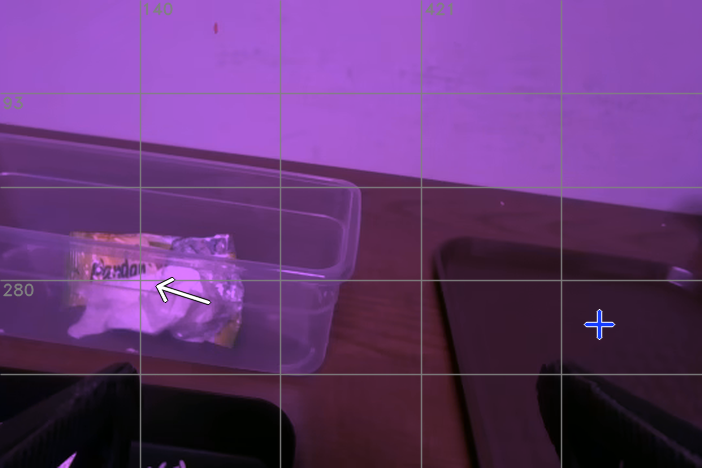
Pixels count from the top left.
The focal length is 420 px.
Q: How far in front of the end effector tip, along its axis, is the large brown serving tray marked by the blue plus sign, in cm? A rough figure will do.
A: 23 cm
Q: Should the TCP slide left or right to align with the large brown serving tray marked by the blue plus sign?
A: Right
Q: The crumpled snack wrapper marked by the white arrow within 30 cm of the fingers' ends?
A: Yes
